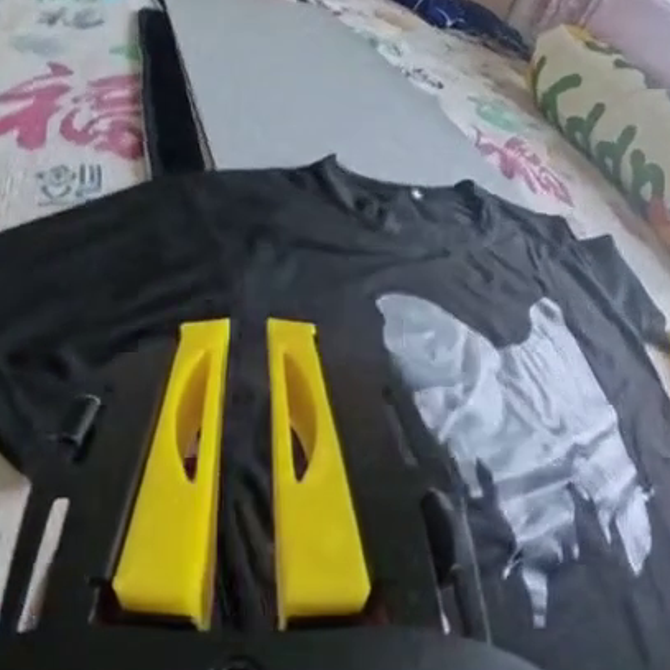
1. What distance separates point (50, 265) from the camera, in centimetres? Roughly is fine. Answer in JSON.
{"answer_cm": 26}
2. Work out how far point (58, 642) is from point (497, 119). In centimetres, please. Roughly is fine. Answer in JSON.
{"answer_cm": 99}
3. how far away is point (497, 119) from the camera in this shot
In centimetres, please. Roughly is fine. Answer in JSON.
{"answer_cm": 84}
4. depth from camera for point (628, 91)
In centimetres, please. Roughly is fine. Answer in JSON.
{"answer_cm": 88}
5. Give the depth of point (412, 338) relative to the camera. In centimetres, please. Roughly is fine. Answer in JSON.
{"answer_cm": 34}
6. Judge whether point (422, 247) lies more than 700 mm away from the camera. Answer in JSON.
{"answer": false}
